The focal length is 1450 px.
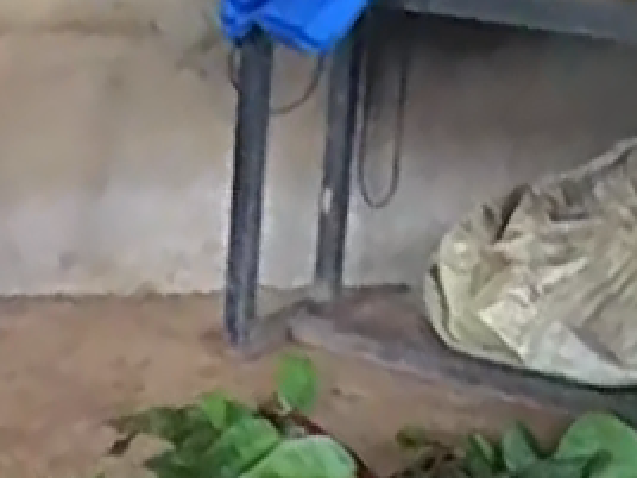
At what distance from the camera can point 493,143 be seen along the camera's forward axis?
173.9 cm

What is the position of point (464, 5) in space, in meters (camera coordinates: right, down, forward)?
(0.130, -0.208, 1.284)

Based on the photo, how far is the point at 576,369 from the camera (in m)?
1.457

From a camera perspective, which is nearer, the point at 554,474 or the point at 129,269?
the point at 554,474

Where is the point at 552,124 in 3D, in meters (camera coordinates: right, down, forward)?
(0.281, -0.137, 1.728)

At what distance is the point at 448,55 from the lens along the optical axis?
164.5cm

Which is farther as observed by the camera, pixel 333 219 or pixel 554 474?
pixel 333 219

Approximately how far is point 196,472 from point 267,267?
0.895 meters

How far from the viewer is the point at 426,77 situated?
165.6cm

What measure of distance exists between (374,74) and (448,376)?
36.1cm

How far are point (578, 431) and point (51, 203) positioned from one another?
0.929 metres

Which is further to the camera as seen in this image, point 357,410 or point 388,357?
point 388,357

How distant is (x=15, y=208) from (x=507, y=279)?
1.852 feet

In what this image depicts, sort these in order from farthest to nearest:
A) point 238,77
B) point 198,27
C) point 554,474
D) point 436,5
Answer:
1. point 198,27
2. point 238,77
3. point 436,5
4. point 554,474

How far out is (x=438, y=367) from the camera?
1.522 metres

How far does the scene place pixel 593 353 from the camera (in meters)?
1.446

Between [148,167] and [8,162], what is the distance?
15.8 cm

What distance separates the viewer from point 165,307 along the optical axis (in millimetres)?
1649

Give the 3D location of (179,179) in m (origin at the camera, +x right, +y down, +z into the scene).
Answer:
(-0.159, -0.068, 1.657)

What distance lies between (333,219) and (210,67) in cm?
23.0

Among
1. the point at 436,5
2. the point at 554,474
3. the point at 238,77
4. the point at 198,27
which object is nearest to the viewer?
the point at 554,474

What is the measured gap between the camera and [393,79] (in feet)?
5.392

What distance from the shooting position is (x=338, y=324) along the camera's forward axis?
5.239 feet
